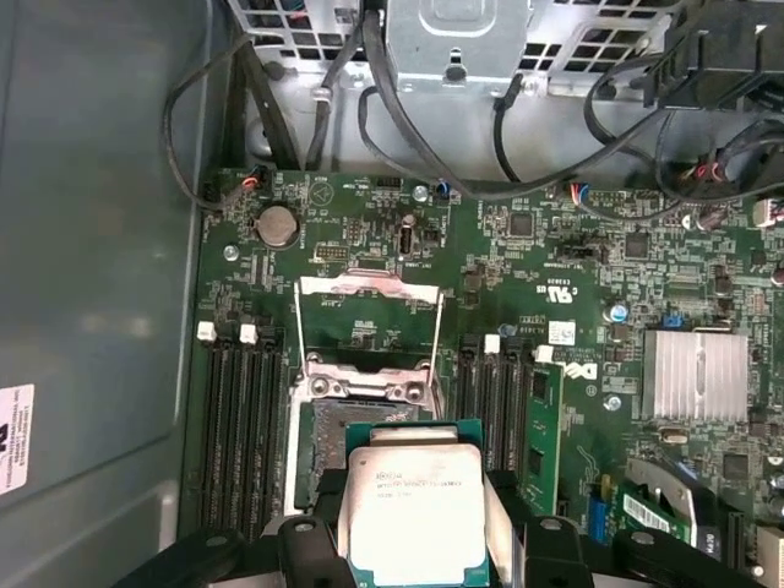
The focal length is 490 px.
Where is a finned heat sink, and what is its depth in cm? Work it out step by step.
Location: (695, 374)
Edges: (642, 376), (747, 376)
Size in pixels = 747 - 642 = 105 px
Physical size: about 4.7 cm
Depth = focal length * physical size / size in pixels = 490 * 4.7 / 105 = 21.9 cm
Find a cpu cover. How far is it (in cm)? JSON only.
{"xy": [368, 288], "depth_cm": 24.4}
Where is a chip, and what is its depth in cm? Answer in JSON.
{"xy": [410, 491], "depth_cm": 15.2}
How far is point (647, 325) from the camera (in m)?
0.240
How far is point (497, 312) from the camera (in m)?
0.243
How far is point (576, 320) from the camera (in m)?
0.241
